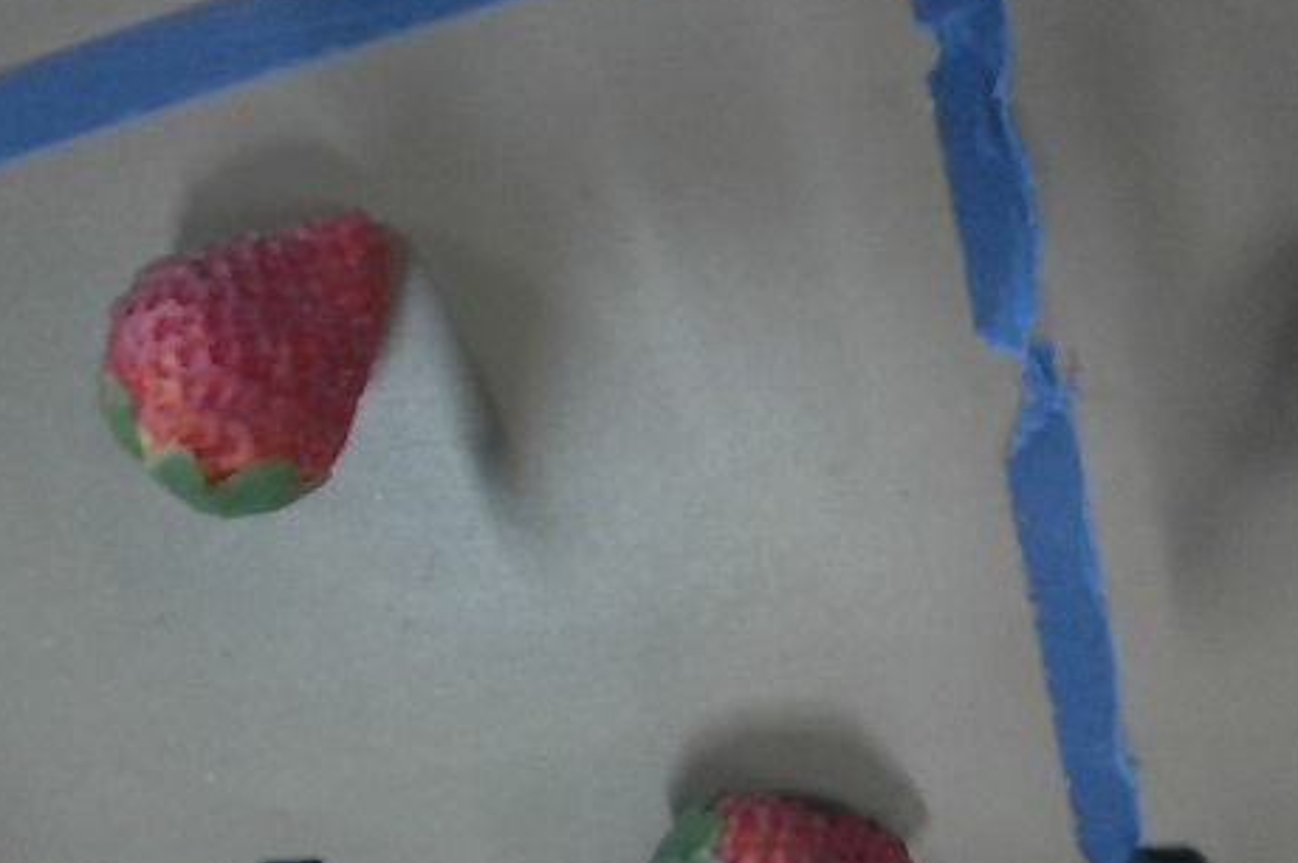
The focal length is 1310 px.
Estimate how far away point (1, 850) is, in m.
0.213
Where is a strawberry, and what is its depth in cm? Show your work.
Pixel: (241, 345)
Endpoints: (106, 411), (378, 344)
Size in pixels = √((378 − 106)² + (411 − 344)²) = 280 px
Physical size ≈ 3.1 cm
Depth = focal length × physical size ÷ size in pixels = 1310 × 3.1 ÷ 280 = 14.5 cm
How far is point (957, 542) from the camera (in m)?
0.176
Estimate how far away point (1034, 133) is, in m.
0.152
